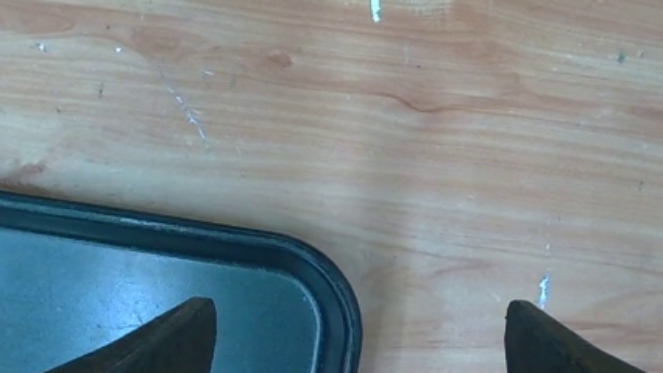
With the gripper as reference, the black tray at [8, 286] sits to the left.
Measured along the approach axis, the fingertips are short of the black tray by 5.6 centimeters.
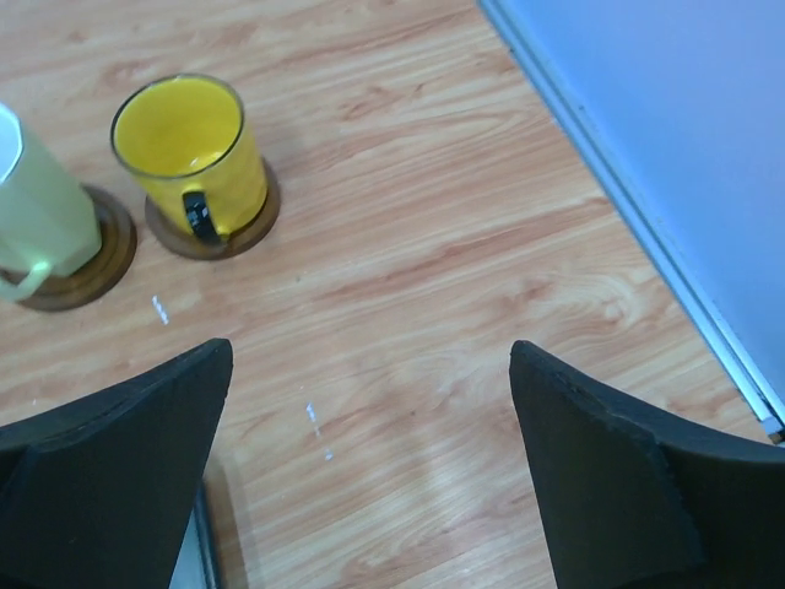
With the gripper as reference, the coaster at [178, 242] sits to the left.
Measured along the approach axis, the fingertips are short of the coaster at [178, 242] by 19.1 centimeters.
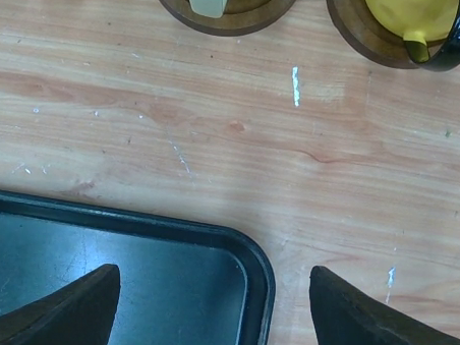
With the gripper as reference, the cream-yellow mug at [438, 8] sits to the right.
Measured along the approach axis, the fingertips are short of the cream-yellow mug at [438, 8] by 14.0 centimeters.
